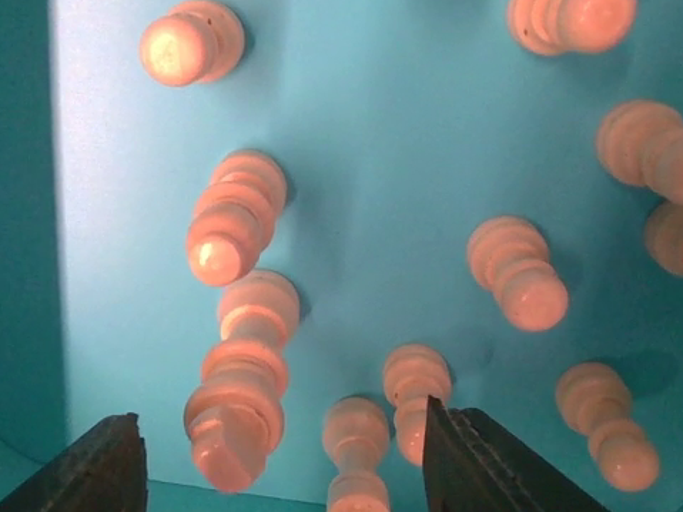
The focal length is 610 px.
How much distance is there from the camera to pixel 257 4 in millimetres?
115

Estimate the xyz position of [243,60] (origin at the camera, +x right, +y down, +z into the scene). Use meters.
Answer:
(-0.020, -0.039, 0.119)

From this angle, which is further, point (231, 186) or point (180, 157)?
point (180, 157)

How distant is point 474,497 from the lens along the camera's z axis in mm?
73

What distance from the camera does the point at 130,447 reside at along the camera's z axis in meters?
0.079

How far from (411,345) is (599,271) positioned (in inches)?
1.73

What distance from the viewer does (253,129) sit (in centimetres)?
12.5

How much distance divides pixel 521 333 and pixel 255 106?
78 millimetres

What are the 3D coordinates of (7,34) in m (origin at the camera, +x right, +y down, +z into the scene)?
(-0.068, -0.045, 0.117)

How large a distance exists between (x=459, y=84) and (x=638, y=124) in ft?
0.109

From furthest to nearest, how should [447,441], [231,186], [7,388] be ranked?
[7,388] → [231,186] → [447,441]

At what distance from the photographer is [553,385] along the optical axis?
150mm

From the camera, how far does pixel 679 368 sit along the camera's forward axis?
0.148 meters

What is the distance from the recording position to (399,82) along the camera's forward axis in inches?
4.78

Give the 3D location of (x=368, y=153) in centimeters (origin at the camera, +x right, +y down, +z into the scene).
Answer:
(0.5, -2.1, 12.7)

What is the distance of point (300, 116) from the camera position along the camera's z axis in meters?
0.124

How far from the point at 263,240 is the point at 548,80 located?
0.213ft

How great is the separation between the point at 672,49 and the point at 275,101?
0.250 ft

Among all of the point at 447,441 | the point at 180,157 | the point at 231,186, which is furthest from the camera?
the point at 180,157

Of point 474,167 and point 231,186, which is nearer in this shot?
point 231,186

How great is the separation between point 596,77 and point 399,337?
0.225ft

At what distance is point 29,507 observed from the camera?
61 millimetres

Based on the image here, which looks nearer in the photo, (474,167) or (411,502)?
(474,167)
